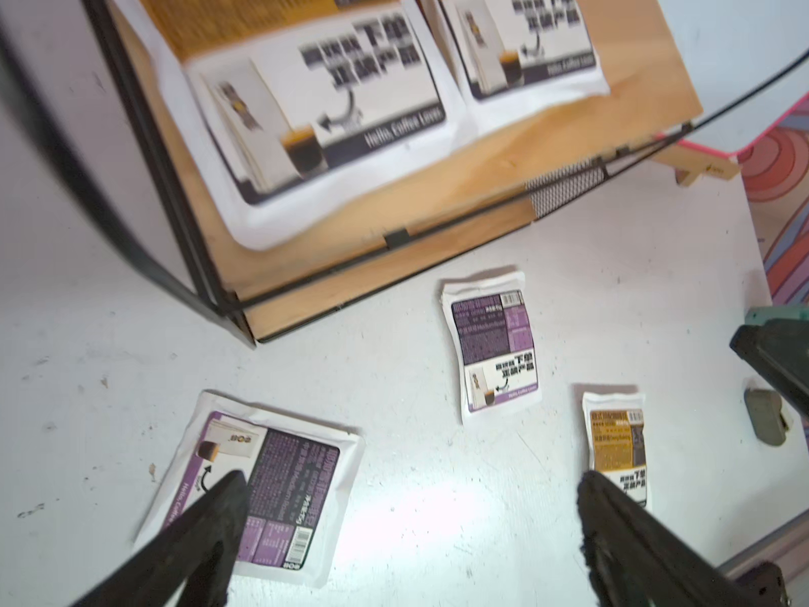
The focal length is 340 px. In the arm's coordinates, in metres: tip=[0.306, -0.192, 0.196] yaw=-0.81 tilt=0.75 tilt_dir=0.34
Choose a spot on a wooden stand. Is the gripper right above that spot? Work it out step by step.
Wooden stand: pixel (296, 281)
Going straight down, the gripper lands at: (324, 415)
Error right in the picture ≈ -0.033 m
Error up in the picture ≈ 0.060 m
Picture right, in the arm's axes = (cos(yaw), sin(yaw)) = (cos(-0.81), sin(-0.81)) = (0.689, -0.724)
Picture up, in the arm's axes = (-sin(yaw), cos(yaw)) = (0.724, 0.689)
Move = error right × picture right + error up × picture up = -0.033 × (0.689, -0.724) + 0.060 × (0.724, 0.689) = (0.021, 0.065) m
Goal = tip + move = (0.306, -0.192) + (0.021, 0.065) = (0.327, -0.127) m
Length of the move = √(0.021² + 0.065²) = 0.068 m
Lined up (within 0.02 m)? 0.068 ≥ 0.02, so no
